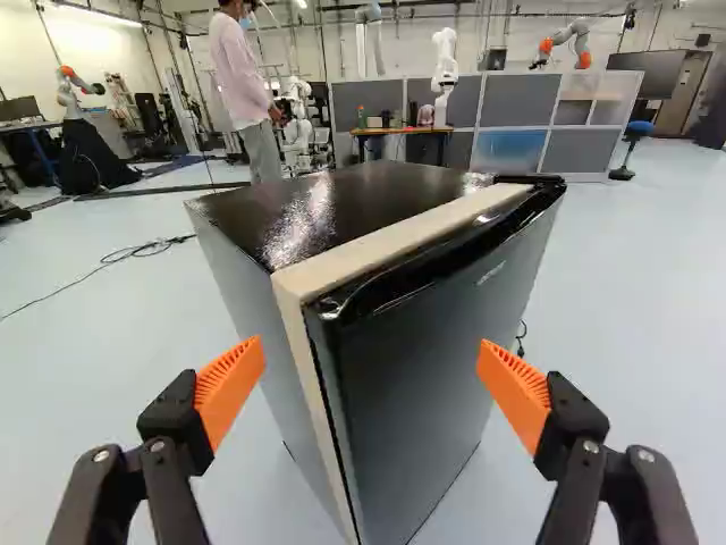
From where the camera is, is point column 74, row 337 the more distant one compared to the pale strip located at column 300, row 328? yes
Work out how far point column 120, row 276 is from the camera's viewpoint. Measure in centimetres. 188.3
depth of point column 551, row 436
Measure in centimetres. 11.1
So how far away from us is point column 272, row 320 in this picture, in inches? 11.8
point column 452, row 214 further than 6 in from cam yes
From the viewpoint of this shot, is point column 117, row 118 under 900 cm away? yes
